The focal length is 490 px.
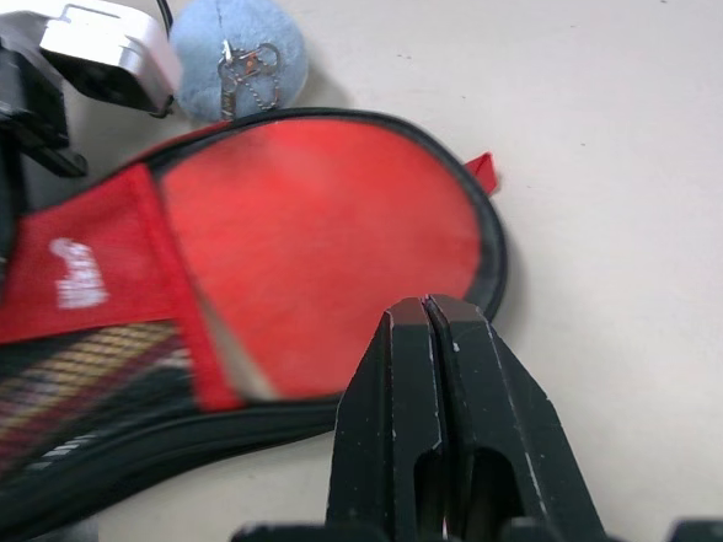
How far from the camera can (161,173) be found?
0.235 meters

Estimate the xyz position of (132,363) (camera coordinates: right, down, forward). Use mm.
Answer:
(-90, 36, 191)

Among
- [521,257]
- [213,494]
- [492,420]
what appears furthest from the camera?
[521,257]

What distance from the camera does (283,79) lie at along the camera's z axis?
0.266 meters

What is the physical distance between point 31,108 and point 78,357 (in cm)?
10.3

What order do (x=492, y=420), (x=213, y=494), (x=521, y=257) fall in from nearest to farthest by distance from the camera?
(x=492, y=420) < (x=213, y=494) < (x=521, y=257)

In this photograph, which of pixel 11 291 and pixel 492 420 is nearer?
pixel 492 420

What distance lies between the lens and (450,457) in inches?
2.49

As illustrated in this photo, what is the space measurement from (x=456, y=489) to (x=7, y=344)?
0.196m

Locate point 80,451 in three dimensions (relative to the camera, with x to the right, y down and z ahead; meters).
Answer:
(-0.102, 0.066, 0.176)

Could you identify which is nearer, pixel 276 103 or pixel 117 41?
pixel 117 41

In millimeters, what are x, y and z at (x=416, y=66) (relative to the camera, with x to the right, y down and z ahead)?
(38, -142, 332)

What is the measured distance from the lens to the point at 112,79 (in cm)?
20.4

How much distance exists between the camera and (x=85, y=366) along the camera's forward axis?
18.9 centimetres

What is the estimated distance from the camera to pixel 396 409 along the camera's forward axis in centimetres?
6.4

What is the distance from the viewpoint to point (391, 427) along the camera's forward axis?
63mm

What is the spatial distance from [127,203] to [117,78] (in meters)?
0.054

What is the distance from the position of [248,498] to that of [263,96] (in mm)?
199

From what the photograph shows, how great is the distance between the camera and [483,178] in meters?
0.266

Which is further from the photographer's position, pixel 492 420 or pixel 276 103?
pixel 276 103

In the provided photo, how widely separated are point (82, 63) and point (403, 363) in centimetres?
19.9

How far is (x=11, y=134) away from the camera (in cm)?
20.5
